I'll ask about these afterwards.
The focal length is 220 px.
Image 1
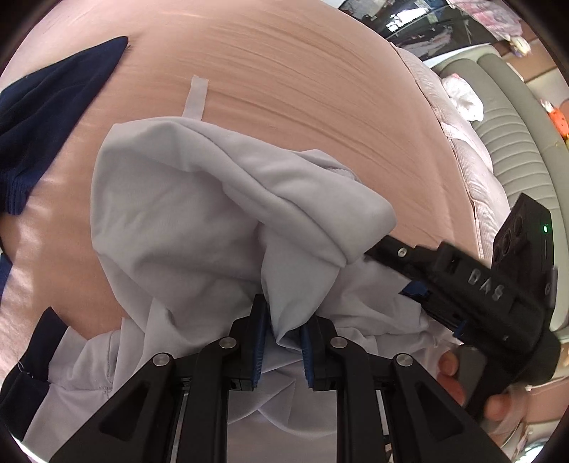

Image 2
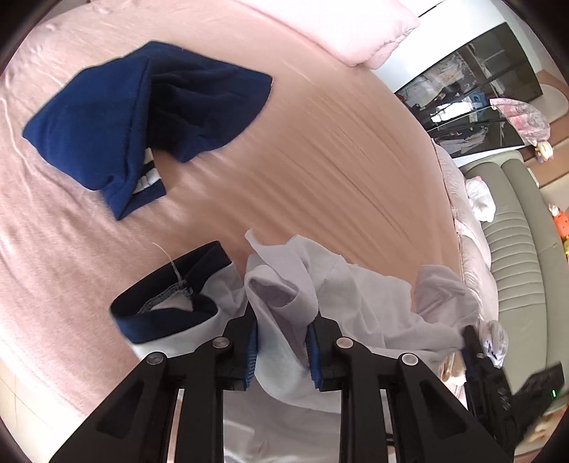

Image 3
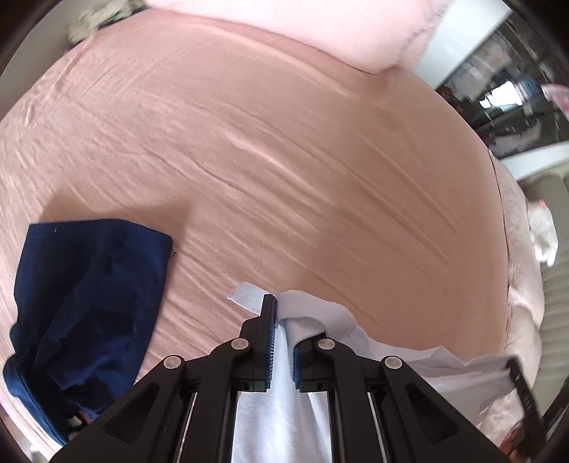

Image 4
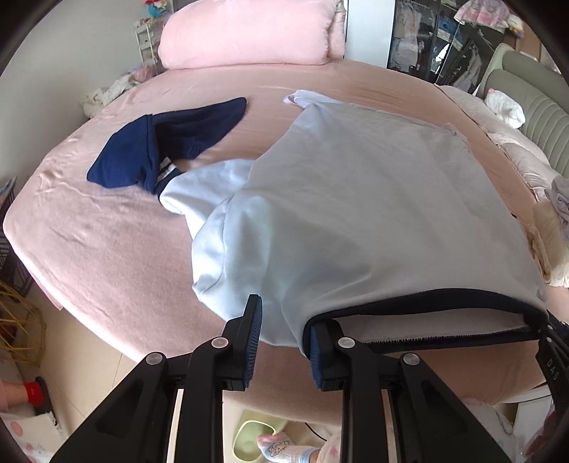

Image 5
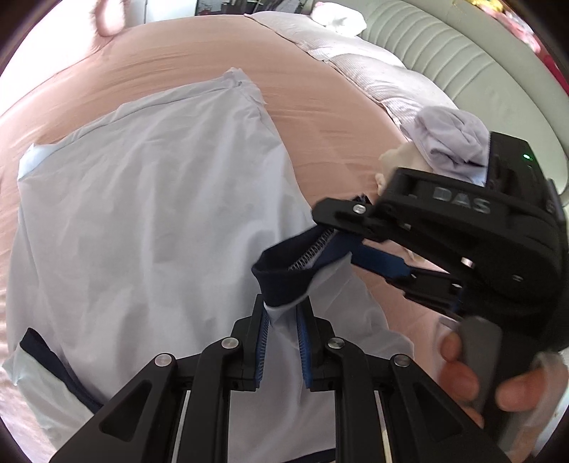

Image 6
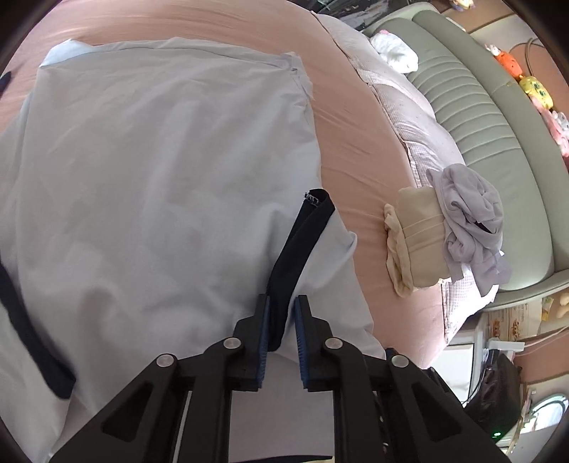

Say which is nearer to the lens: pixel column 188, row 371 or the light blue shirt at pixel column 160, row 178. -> pixel column 188, row 371
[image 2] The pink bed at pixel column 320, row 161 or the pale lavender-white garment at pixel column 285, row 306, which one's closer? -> the pale lavender-white garment
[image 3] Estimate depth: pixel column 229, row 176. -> 23.9 cm
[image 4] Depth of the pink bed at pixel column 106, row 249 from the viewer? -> 16.9 cm
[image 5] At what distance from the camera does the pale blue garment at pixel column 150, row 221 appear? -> 15.2 cm
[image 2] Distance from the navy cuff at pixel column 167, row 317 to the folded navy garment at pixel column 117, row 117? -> 12.3 cm
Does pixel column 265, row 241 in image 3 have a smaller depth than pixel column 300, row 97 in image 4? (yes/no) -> yes
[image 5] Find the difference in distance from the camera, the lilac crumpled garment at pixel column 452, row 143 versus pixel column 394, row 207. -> 4.8 cm
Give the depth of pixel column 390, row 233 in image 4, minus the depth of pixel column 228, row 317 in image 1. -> 4.5 cm
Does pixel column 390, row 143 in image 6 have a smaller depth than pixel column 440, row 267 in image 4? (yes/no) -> no
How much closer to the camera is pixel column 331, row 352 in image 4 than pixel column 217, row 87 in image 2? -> 11.4 cm
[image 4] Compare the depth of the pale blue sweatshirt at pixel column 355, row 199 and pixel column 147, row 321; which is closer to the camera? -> pixel column 147, row 321
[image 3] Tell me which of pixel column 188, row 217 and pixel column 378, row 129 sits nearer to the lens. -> pixel column 188, row 217
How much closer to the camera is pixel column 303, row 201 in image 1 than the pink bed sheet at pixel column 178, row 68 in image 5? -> 17.4 cm
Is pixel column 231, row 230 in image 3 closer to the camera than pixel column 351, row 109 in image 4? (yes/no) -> yes
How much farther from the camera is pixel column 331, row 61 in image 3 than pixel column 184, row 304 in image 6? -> 27.4 cm
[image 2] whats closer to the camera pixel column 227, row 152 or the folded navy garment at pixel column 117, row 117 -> the folded navy garment at pixel column 117, row 117
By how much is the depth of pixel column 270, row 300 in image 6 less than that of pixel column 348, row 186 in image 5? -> 11.9 cm
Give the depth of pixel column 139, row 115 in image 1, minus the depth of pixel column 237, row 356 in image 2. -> 2.7 cm
